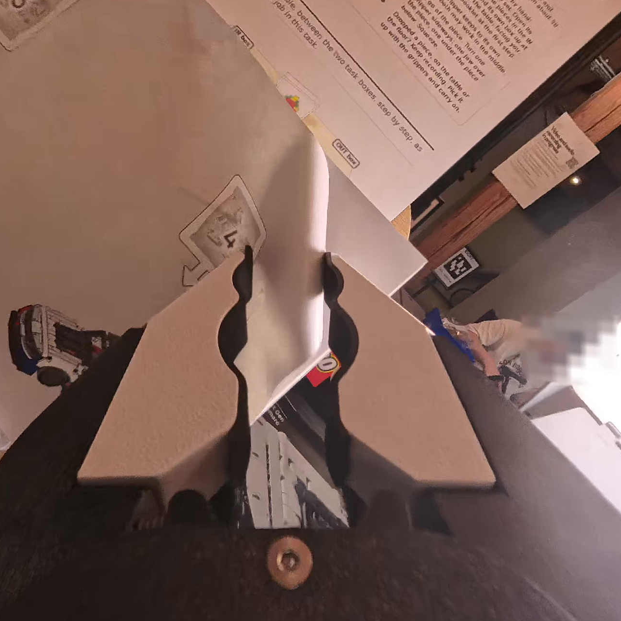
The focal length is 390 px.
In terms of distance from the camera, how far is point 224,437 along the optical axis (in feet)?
0.23

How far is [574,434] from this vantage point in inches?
14.31

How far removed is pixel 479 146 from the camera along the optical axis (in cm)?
19.9

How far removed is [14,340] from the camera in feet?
0.54

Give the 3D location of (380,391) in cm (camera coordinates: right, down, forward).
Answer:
(1.4, 1.6, 8.0)

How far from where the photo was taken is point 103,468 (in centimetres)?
6.4

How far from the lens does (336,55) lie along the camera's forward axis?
0.18 meters

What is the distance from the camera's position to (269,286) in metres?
0.16

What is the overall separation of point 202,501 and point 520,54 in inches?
9.51

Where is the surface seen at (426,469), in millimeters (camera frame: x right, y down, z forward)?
(19, 26, 67)

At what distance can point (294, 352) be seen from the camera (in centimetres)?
16.0

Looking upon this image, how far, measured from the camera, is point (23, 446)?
66mm

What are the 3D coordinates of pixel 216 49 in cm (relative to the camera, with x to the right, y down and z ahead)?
(-4.1, -11.3, 16.0)
